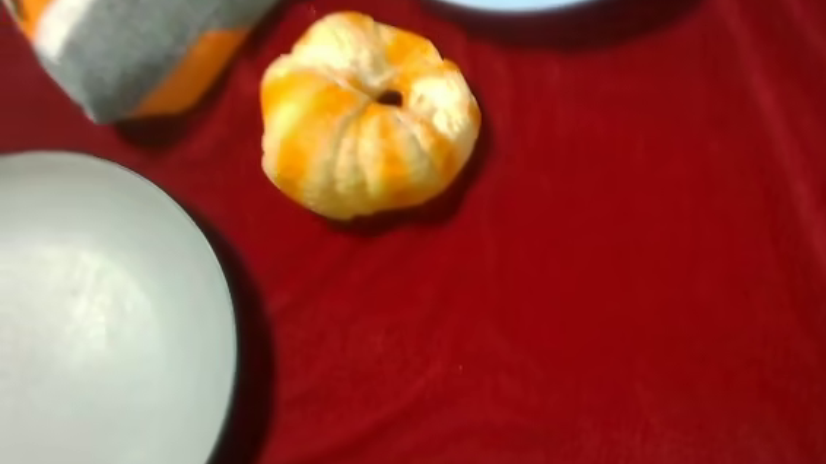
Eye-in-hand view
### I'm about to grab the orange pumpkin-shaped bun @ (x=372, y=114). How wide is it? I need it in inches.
4.1 inches.

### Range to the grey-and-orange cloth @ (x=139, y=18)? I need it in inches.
17.5 inches.

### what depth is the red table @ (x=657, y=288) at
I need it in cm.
43.4 centimeters.

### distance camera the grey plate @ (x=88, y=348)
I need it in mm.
458 millimeters.

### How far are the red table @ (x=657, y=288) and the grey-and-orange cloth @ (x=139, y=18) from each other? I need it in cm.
28.9 centimeters.

